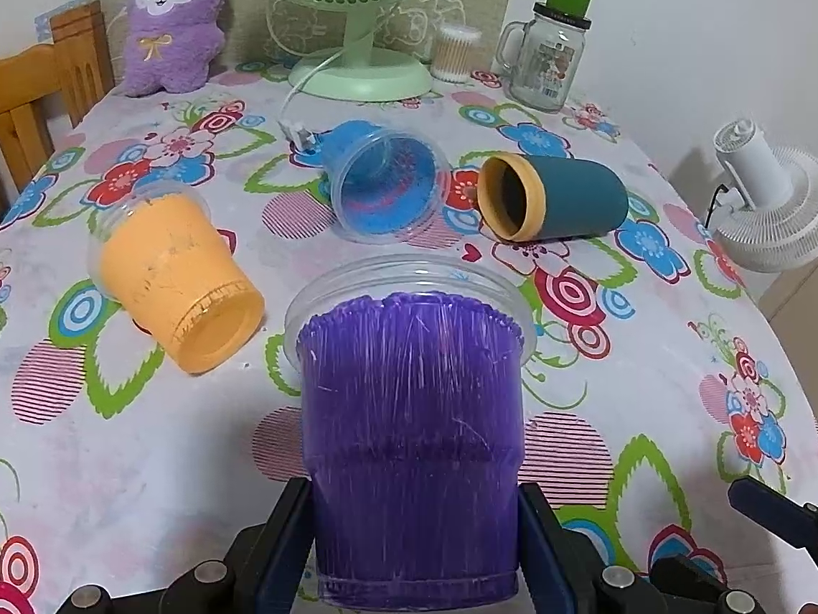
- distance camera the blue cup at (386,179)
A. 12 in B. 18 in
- A
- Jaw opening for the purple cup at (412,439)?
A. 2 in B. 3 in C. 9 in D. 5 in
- A
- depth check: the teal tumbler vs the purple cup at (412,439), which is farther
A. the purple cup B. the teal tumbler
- B
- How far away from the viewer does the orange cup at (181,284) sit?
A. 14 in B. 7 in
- B
